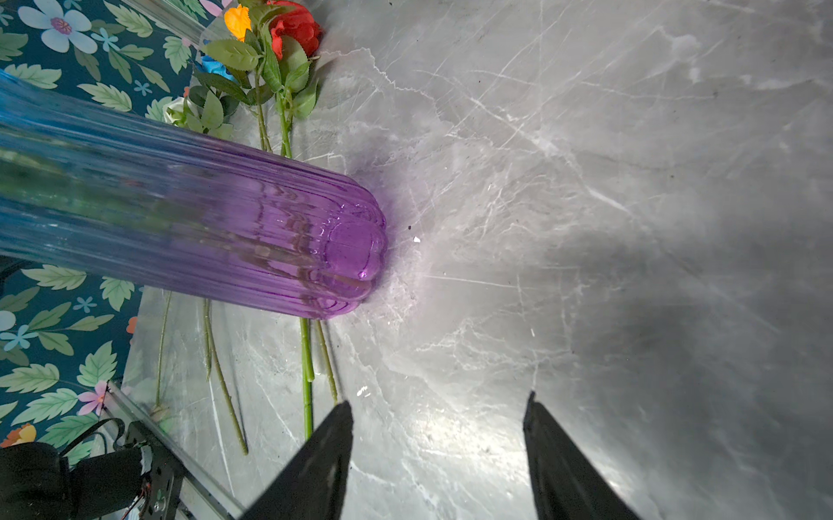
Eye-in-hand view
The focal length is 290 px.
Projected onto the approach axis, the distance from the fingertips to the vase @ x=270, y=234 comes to 10 cm.
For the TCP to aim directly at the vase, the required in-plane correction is 9 cm left and 2 cm up.
